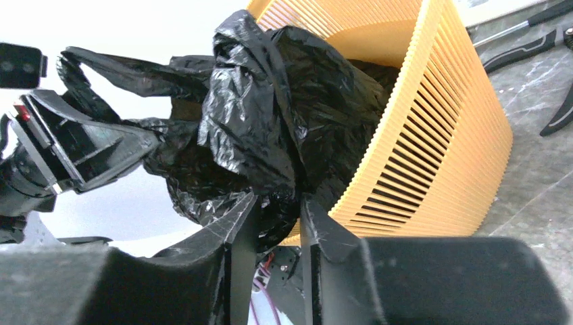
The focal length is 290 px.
Prompt: Judging by depth only, is the bag seen at (270, 115) nearer to the viewer than the bin seen at (439, 149)? Yes or no?
Response: Yes

Prompt: How far away from the viewer does the point at (539, 248) sit? [mm]
Response: About 321 mm

Prompt: What's the distance from my viewpoint to the point at (20, 185)? [mm]
Response: About 286 mm

Prompt: What's the z-distance of the point at (492, 287) from the camera? [mm]
Response: About 30 mm

Prompt: Guess how far the point at (396, 157) is from the lens. [mm]
Response: About 177 mm

Prompt: What is the distance between the camera and the point at (531, 118)? [mm]
Response: About 357 mm

Prompt: Determine whether the point at (90, 255) is positioned farther from the camera than the point at (144, 131). Yes or no?
Response: No

Prompt: What's the 3D distance the bin seen at (439, 149) to the bag seen at (270, 115)? [mm]
Response: About 146 mm

